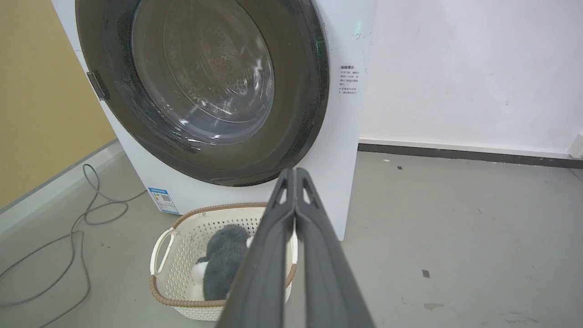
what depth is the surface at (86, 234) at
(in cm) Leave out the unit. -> 73.4
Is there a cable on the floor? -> Yes, a grey one on the left.
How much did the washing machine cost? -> I can't tell the washing machine's price from this photo.
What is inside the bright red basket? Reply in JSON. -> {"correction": "The basket is cream with a brown rim, not bright red.", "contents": "something soft, dark grey and white"}
